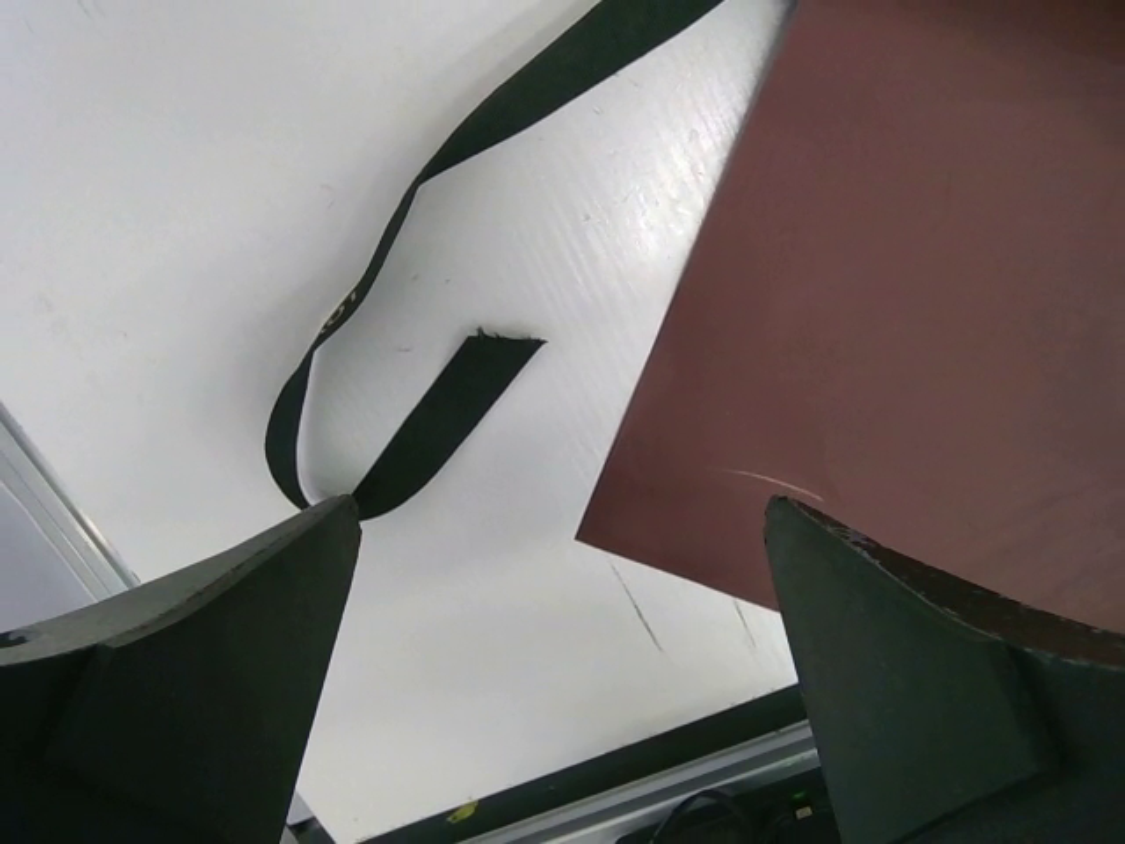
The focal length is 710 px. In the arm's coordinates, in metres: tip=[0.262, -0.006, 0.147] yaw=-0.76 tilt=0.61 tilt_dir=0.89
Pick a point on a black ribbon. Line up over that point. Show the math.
Black ribbon: pixel (619, 30)
Spot straight below the gripper: (556, 369)
Offset right in the picture ≈ 0.024 m
Offset up in the picture ≈ 0.119 m
Picture right, in the arm's axes = (cos(yaw), sin(yaw)) = (cos(-0.76), sin(-0.76)) = (0.725, -0.689)
Picture up, in the arm's axes = (-sin(yaw), cos(yaw)) = (0.689, 0.725)
Move = offset right × picture right + offset up × picture up = 0.024 × (0.725, -0.689) + 0.119 × (0.689, 0.725) = (0.099, 0.070) m
Goal = tip + move = (0.262, -0.006) + (0.099, 0.070) = (0.361, 0.064) m
Length of the move = √(0.099² + 0.070²) = 0.121 m
Already lined up (within 0.02 m)? 0.121 ≥ 0.02, so no
